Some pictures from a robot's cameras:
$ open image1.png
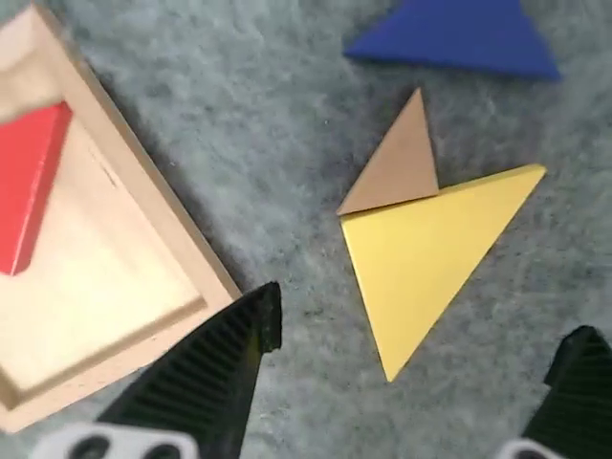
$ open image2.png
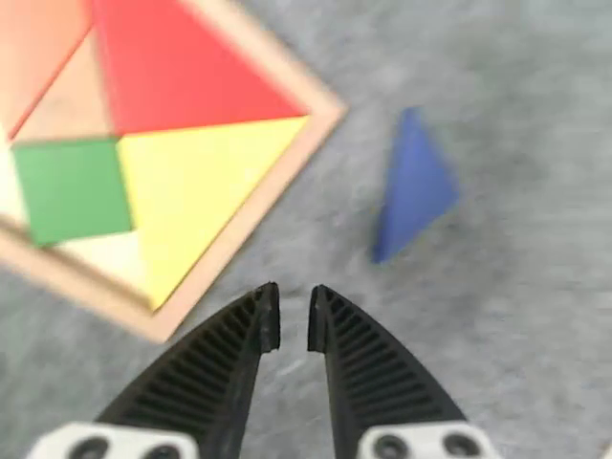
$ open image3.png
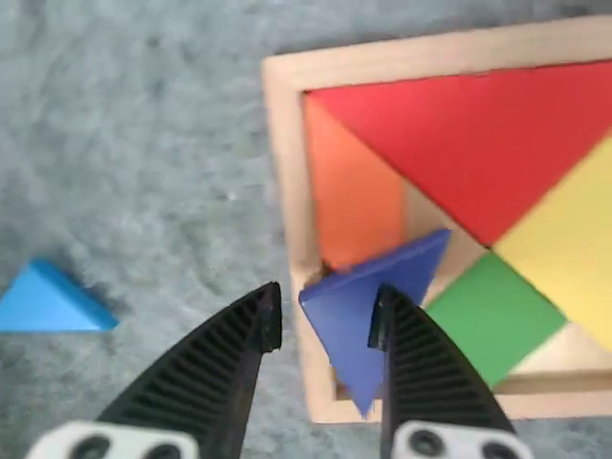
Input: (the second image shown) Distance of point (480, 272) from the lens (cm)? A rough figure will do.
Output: Around 22 centimetres.
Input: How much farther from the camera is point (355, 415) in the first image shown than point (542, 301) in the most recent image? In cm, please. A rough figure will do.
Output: 5 centimetres.
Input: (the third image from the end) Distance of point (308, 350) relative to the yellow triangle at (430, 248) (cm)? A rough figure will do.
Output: Around 7 centimetres.
